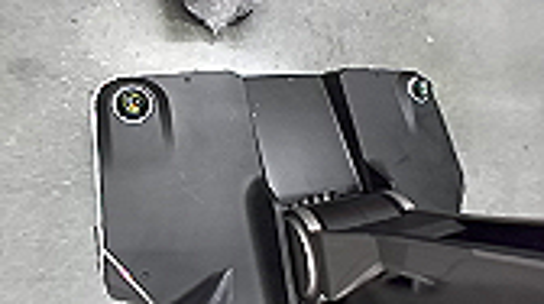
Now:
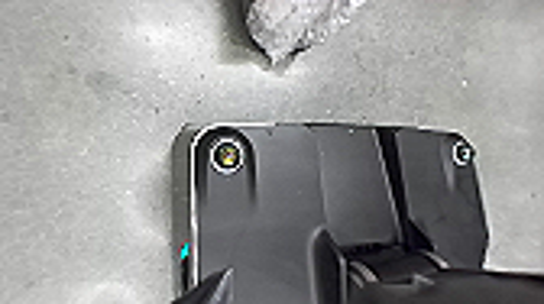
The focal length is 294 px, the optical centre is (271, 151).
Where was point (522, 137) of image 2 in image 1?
[503, 89]
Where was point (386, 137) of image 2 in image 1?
[331, 81]
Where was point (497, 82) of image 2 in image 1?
[466, 35]
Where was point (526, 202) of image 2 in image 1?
[518, 155]
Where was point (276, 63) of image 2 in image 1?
[218, 32]
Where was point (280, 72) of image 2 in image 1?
[224, 44]
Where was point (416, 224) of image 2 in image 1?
[372, 166]
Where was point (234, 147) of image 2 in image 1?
[142, 94]
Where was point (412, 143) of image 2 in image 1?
[360, 83]
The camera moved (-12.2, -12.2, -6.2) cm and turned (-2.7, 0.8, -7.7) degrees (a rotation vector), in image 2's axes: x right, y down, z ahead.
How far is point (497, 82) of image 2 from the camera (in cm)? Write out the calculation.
Same point in image 1: (466, 35)
Lens distortion: small
With the camera's turn undone = (466, 35) rotated by (2.7, -0.8, 7.7) degrees = (478, 47)
Parallax in y = 47 − 82 = -35 px
Pixels from centre = 47 − 151 = -104 px
Depth = (focal length × move down − pixels from centre × move ahead) ÷ parallax = (294 × (-12.2) − (-104) × (-6.2)) ÷ (-35) = (-3586.8 − 644.8) ÷ (-35) = -4231.6 ÷ (-35) = 120.9 cm
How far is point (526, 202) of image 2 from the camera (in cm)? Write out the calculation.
Same point in image 1: (518, 155)
Lens distortion: small
With the camera's turn undone = (518, 155) rotated by (2.7, -0.8, 7.7) degrees = (509, 174)
Parallax in y = 174 − 202 = -28 px
Pixels from centre = 174 − 151 = 23 px
Depth = (focal length × move down − pixels from centre × move ahead) ÷ parallax = (294 × (-12.2) − 23 × (-6.2)) ÷ (-28) = (-3586.8 − (-142.6)) ÷ (-28) = -3444.2 ÷ (-28) = 123.0 cm
